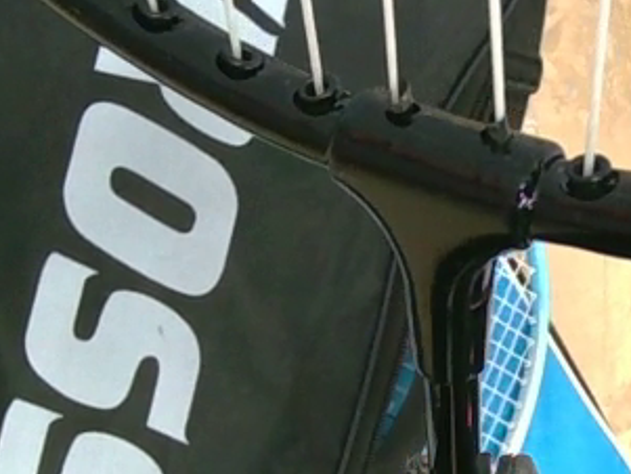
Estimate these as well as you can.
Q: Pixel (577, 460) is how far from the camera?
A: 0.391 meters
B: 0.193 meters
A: A
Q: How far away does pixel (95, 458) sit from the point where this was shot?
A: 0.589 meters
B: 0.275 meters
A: B
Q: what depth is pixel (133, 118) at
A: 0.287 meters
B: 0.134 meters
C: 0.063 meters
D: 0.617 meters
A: A
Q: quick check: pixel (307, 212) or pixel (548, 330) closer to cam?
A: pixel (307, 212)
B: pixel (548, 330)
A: A
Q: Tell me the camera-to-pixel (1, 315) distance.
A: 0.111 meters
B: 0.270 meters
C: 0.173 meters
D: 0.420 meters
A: B
